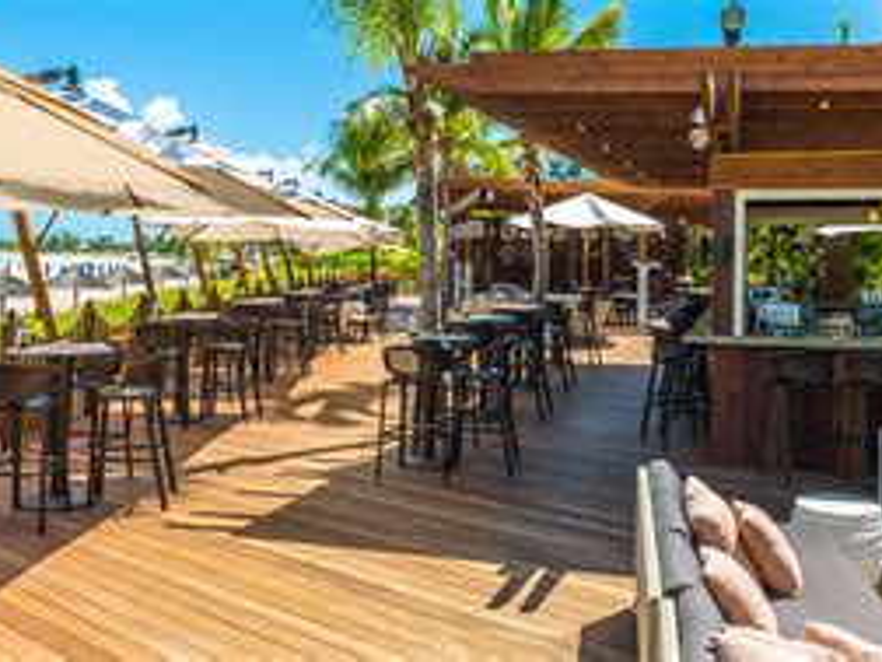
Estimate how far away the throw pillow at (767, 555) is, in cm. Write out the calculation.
Endpoints: (736, 499), (797, 595)
Real size ≈ 40.3 cm
Size in pixels = √((797 - 736)² + (595 - 499)²) = 114 px
Focal length ≈ 1090 px
Distance from the camera = focal length · real size / size in pixels = 1090 · 40.3 / 114 = 385.3 cm
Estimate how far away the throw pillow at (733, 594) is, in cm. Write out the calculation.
Endpoints: (702, 545), (762, 630)
Real size ≈ 29.6 cm
Size in pixels = √((762 - 702)² + (630 - 545)²) = 104 px
Distance from the camera = focal length · real size / size in pixels = 1090 · 29.6 / 104 = 310.2 cm
